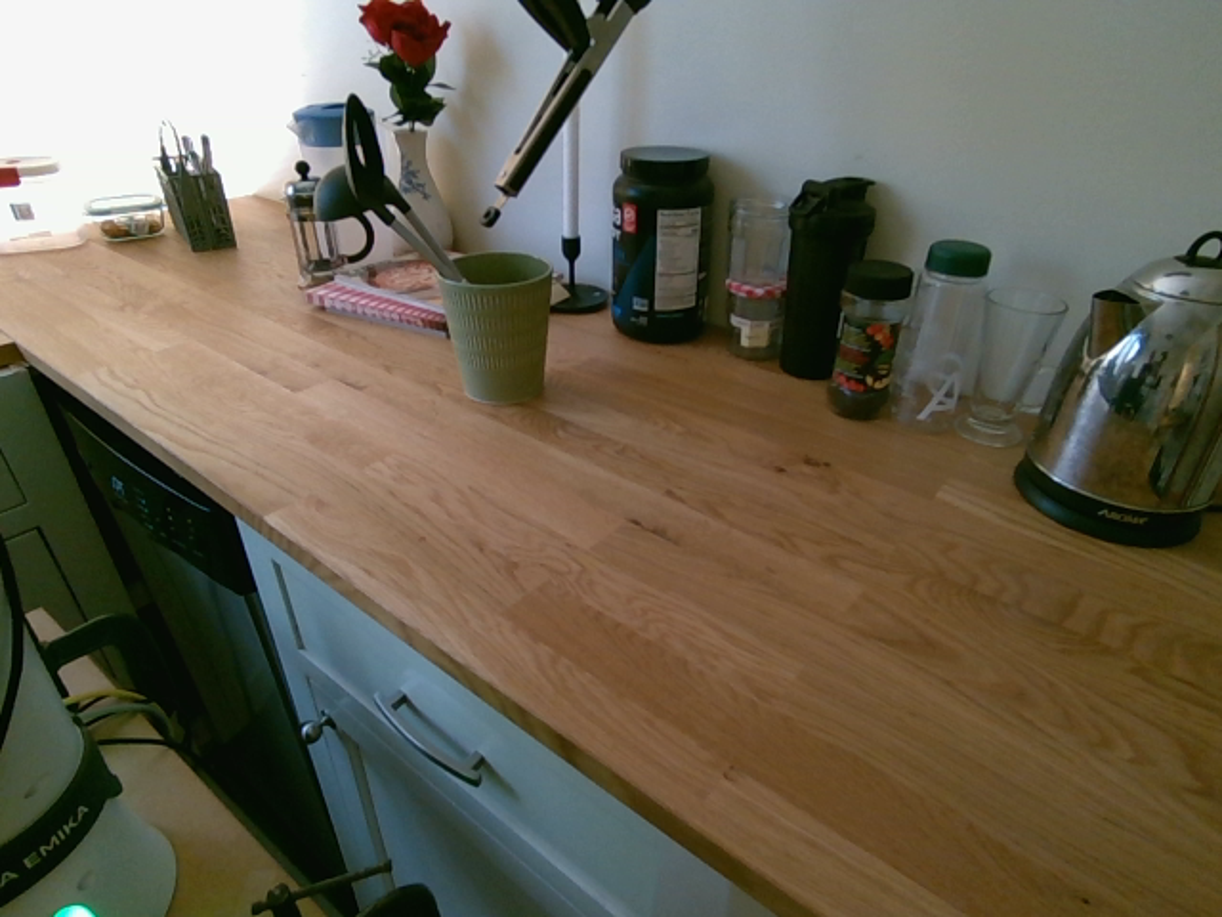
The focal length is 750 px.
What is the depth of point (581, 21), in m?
0.661
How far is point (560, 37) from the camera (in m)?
0.677
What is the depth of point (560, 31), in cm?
66.8
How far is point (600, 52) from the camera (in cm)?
69.0
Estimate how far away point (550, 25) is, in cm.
66.9
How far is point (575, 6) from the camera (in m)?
0.650
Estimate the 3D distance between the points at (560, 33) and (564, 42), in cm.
1.1
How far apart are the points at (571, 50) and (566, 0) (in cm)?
4.8
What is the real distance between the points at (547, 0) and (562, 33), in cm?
3.4
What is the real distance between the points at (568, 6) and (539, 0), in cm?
2.5
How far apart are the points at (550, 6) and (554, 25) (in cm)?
2.3
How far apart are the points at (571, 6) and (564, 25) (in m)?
0.016
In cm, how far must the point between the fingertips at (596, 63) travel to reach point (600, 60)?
0.9
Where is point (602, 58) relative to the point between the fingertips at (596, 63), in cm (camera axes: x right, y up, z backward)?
0.5, 0.2, 0.7
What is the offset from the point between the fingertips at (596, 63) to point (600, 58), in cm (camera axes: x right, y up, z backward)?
0.4, 0.1, 0.9
